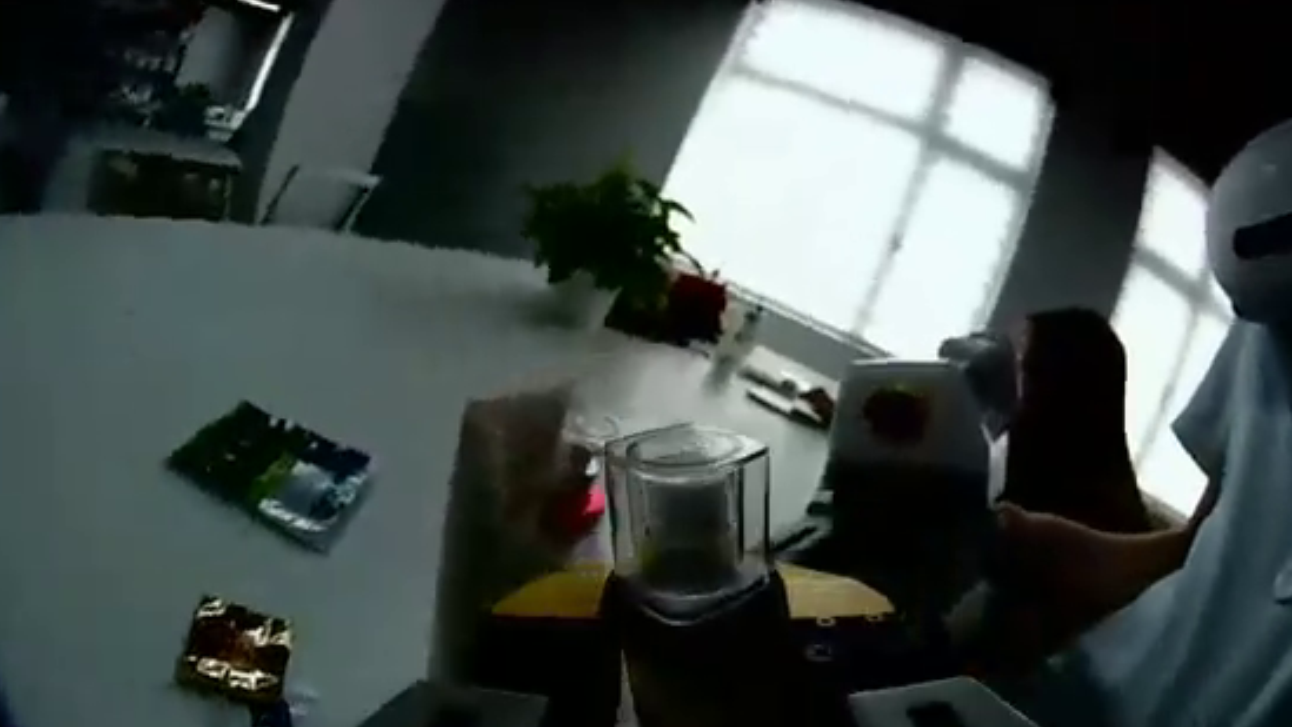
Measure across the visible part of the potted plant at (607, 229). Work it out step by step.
Real span ≈ 28.4 cm
Edge pixels: (591, 181), (632, 304)
Apparent span = sqrt((632 - 591)^2 + (304 - 181)^2) = 130 px
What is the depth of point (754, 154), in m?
2.358
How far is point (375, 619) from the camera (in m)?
0.221
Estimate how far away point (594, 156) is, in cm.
250.0
